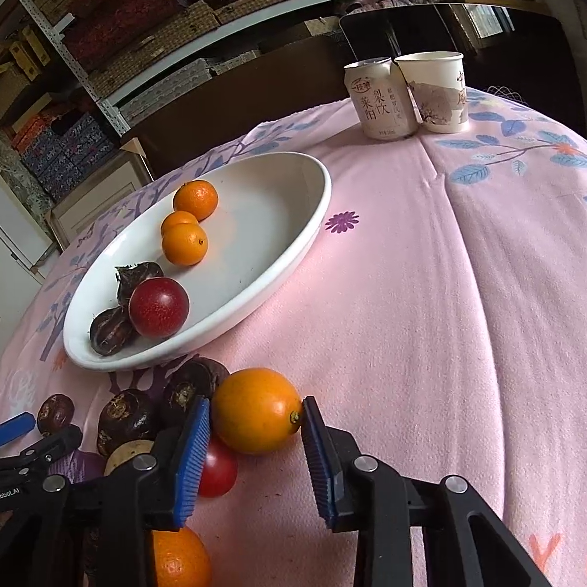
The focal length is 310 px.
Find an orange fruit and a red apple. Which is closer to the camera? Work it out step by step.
Orange fruit: pixel (255, 405), depth ≈ 11.0 cm
Red apple: pixel (158, 303), depth ≈ 17.6 cm
Compare the depths: 11.0 < 17.6
Closer: orange fruit
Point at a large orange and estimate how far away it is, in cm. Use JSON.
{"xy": [197, 197], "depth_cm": 27.7}
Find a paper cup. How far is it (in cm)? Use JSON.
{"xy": [445, 92], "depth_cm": 18.5}
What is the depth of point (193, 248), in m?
0.23
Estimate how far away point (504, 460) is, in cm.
7.8
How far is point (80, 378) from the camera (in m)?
0.24
